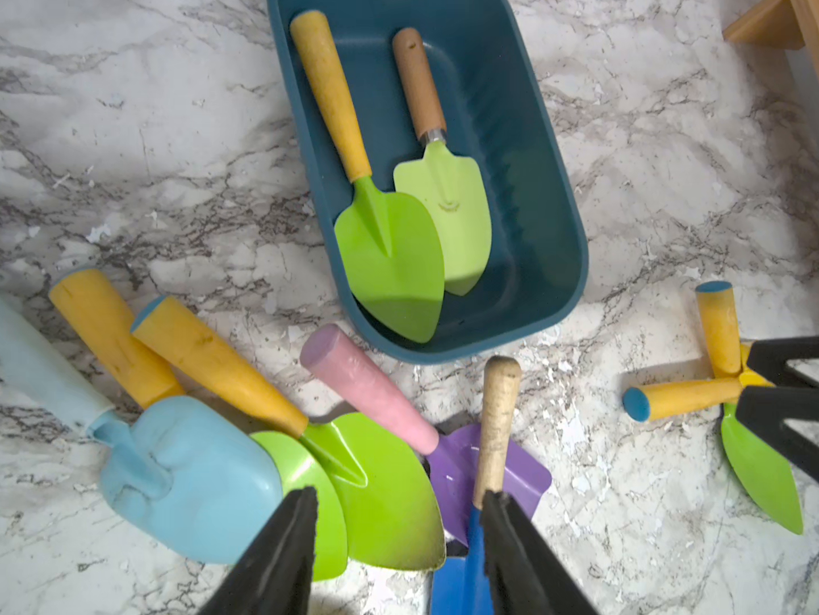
In tool coordinates, the vertical delta from the gripper's pointing axis to the wooden-handled blue metal shovel seen at [462, 607] is one hundred eighty-four millimetres down.
The left-right offset of the wooden-handled blue metal shovel seen at [462, 607] with respect to the end effector is forty-one millimetres right.
The axial distance from the jaws to the wooden-handled blue metal shovel seen at [462, 607] is sixty-eight millimetres.
